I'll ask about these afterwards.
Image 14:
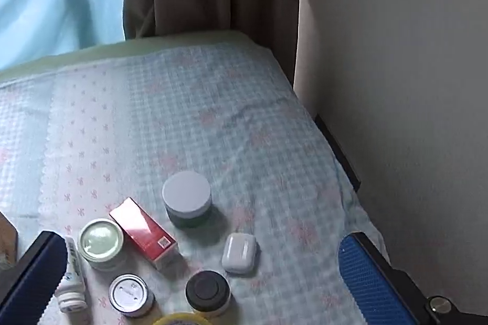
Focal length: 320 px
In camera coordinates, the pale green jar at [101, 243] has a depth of 40.9cm.
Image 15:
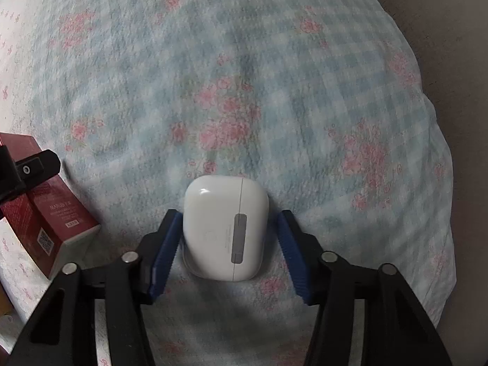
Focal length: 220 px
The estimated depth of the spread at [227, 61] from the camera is 11.6cm.
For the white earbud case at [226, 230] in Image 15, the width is 4.2cm.
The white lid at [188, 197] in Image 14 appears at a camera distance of 43.5cm.
